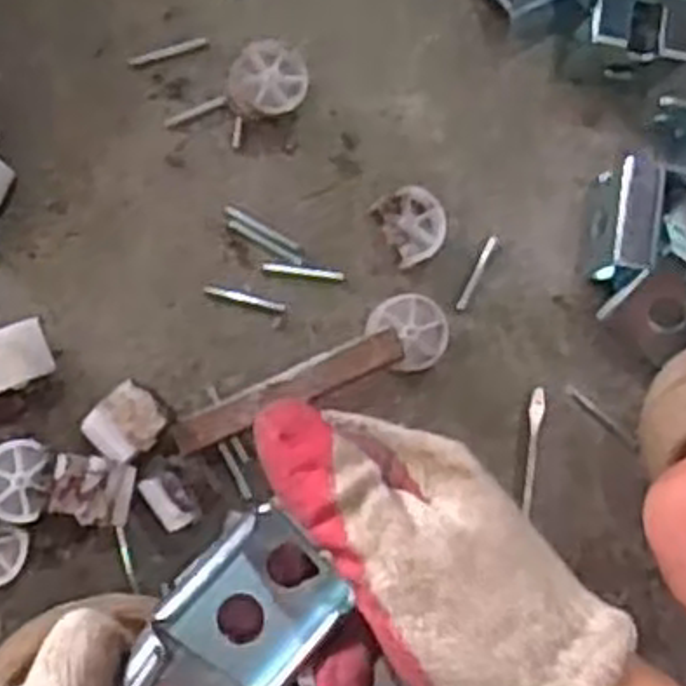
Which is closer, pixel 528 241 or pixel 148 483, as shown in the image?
pixel 148 483

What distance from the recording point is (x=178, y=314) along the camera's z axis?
1.778 ft

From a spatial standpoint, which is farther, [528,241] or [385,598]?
[528,241]

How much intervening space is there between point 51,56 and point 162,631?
288 mm

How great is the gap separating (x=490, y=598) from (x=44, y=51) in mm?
334

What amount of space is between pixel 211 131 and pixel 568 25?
17.9 cm

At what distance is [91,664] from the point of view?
0.351m

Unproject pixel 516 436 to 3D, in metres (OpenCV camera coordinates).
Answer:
(0.080, 0.043, 0.558)

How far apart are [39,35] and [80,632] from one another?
0.296 m

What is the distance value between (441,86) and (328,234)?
9.2cm

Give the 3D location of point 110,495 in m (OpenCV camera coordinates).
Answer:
(-0.099, 0.065, 0.503)

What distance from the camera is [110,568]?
20.58 inches

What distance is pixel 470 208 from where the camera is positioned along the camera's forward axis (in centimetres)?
57.1

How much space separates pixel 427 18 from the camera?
0.568 metres

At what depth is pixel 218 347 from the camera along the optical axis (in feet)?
1.785

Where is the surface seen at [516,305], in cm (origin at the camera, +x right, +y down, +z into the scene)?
(8.1, -1.8, 56.3)

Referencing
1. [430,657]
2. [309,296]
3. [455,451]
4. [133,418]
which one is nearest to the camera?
[430,657]

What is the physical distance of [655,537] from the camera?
49.8 cm

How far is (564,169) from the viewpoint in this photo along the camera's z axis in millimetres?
575

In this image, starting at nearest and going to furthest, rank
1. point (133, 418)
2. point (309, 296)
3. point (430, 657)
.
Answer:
1. point (430, 657)
2. point (133, 418)
3. point (309, 296)

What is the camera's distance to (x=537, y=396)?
548mm

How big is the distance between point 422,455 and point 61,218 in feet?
0.782

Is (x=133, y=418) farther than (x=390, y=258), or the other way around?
(x=390, y=258)
